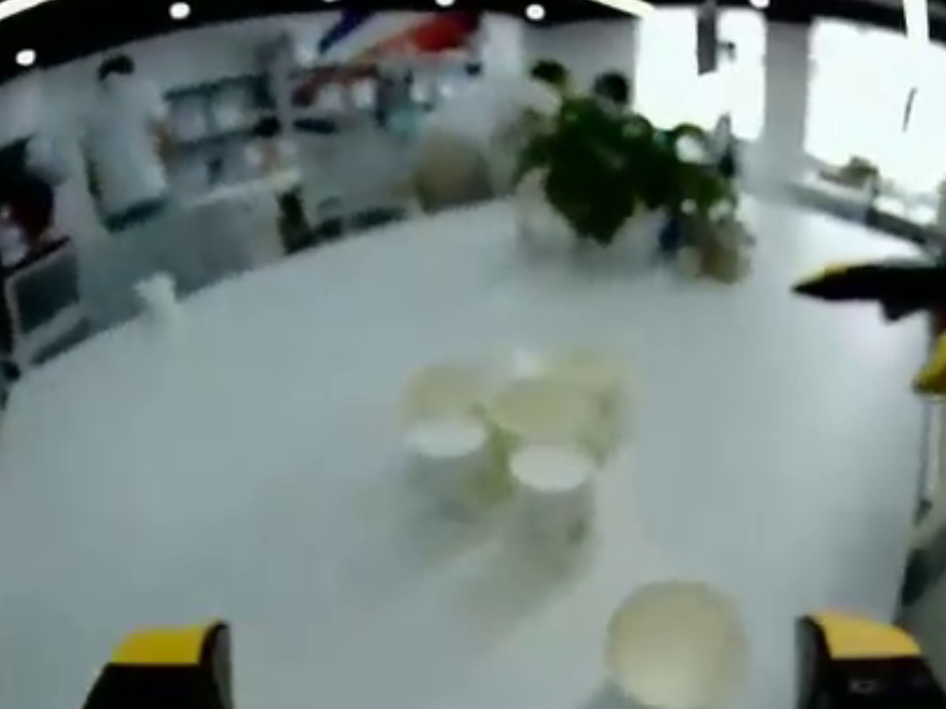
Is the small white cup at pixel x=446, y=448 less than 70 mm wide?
yes
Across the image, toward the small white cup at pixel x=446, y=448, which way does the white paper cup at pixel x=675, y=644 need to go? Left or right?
left
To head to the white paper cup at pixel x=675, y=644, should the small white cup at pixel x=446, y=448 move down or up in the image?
down
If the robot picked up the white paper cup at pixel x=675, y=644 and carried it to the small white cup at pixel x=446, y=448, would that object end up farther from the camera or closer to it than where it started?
farther
